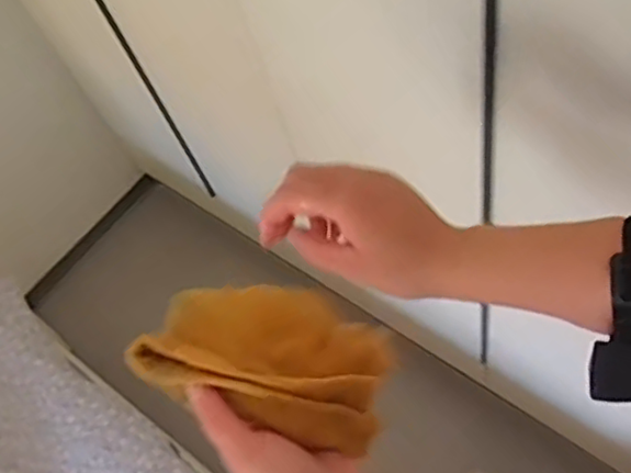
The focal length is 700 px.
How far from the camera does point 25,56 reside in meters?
1.56

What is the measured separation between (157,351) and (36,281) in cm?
130.2

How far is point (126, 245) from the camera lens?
1.68m

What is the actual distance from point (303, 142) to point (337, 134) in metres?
0.10

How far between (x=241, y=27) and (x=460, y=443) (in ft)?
3.46

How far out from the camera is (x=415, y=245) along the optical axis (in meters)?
0.46

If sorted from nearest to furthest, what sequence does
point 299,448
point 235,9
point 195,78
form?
point 299,448
point 235,9
point 195,78

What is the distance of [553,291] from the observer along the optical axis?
1.447 feet

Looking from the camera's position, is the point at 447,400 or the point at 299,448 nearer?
the point at 299,448

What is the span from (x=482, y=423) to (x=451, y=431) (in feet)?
0.24

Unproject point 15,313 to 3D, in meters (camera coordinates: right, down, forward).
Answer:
(-0.552, 0.142, 1.330)

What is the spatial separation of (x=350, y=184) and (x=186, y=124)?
975 mm

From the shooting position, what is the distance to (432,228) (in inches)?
18.59

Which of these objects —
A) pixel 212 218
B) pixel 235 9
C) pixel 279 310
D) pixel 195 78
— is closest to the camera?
pixel 279 310

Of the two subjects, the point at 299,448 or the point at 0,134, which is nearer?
the point at 299,448

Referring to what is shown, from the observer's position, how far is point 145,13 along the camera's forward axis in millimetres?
1103

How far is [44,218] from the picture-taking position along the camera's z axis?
5.442ft

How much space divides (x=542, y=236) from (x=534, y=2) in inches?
8.80

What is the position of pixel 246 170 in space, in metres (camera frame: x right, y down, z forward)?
(-0.129, -0.124, 1.332)

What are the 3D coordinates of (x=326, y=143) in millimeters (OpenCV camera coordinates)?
(17, -137, 1035)

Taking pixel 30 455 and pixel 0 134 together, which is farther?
pixel 0 134

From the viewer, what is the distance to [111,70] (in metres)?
1.60

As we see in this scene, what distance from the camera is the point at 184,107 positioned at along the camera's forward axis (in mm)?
1317
